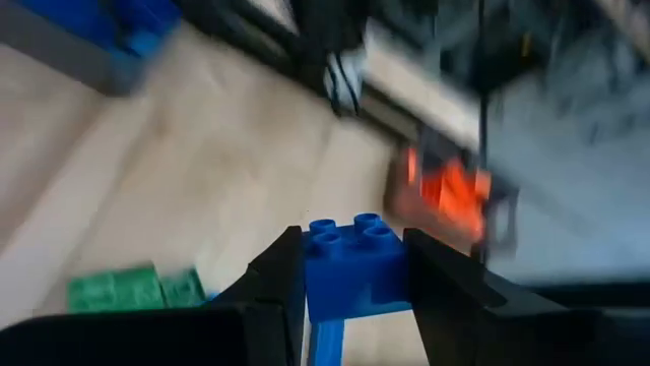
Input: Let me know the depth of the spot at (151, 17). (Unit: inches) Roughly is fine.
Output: 13 inches
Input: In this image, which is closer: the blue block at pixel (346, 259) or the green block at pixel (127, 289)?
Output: the blue block
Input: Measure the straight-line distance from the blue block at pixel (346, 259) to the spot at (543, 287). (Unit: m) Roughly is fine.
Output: 1.79 meters
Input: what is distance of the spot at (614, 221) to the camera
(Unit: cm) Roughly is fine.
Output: 300 centimeters
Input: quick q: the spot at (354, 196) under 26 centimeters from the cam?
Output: no
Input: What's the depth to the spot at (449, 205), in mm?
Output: 480 millimeters
